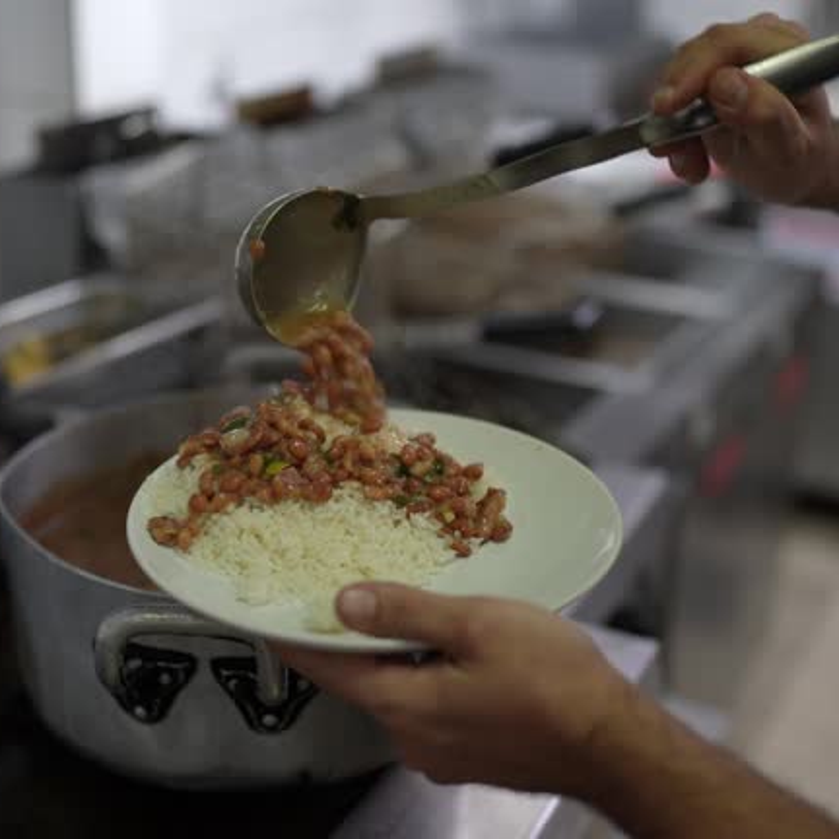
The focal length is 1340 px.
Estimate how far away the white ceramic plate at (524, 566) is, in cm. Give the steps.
Endpoints: (153, 582), (604, 481)
Physical span ≈ 27.9 cm
Span in pixels = √((604 − 153)² + (582 − 481)²) = 462 px
Depth = focal length × physical span / span in pixels = 1340 × 27.9 / 462 = 80.9 cm
